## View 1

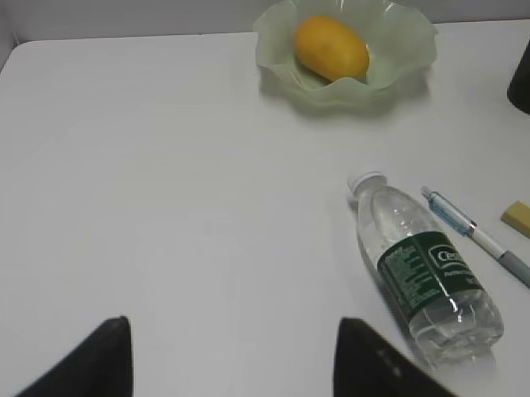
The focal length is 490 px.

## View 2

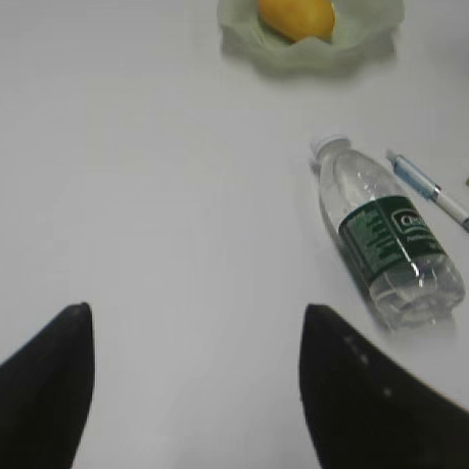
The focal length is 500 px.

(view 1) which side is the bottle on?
Right.
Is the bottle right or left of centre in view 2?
Right.
